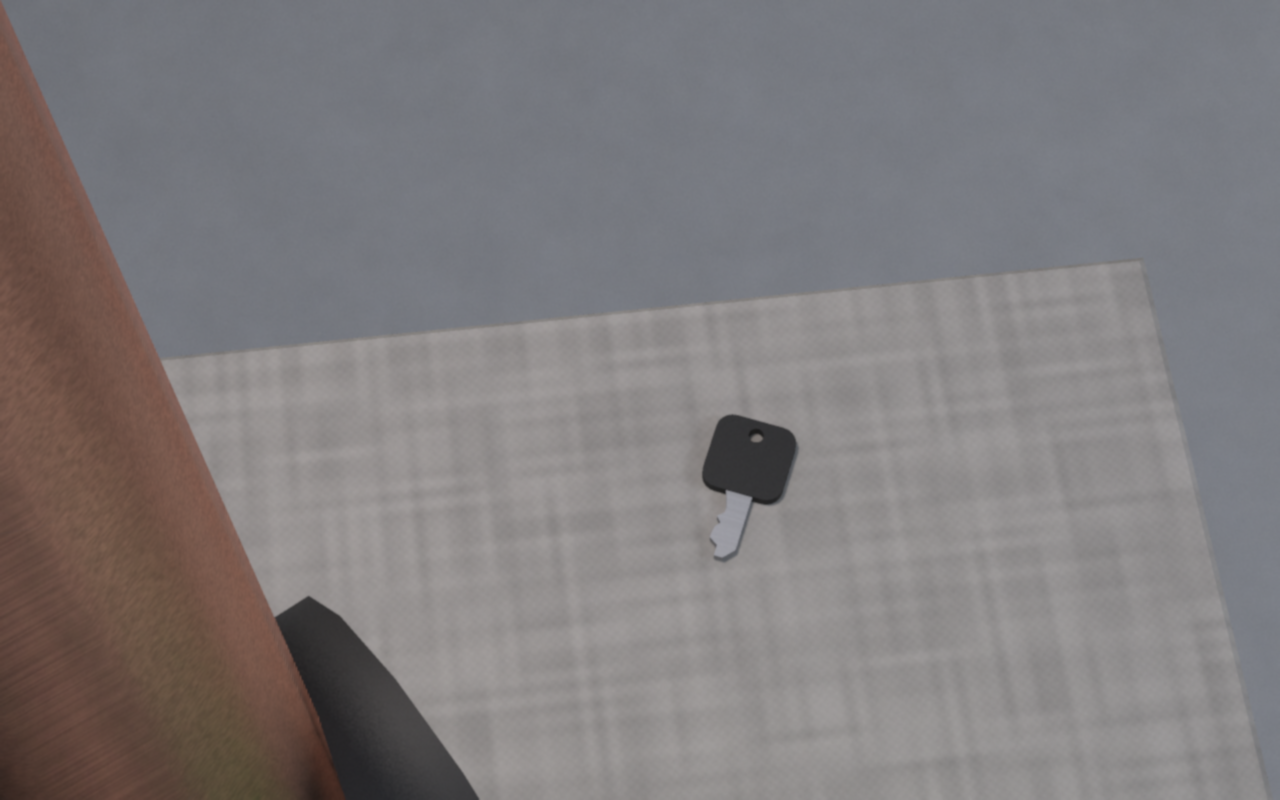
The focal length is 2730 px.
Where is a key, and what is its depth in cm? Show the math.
Location: (745, 473)
Opposite edges: (702, 478), (776, 501)
Size in the image = √((776 - 702)² + (501 - 478)²) = 77 px
True size ≈ 2.0 cm
Depth = focal length · true size / size in the image = 2730 · 2.0 / 77 = 70.9 cm
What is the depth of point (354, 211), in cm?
174.1
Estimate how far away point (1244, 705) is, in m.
0.69
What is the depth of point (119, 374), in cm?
40.1
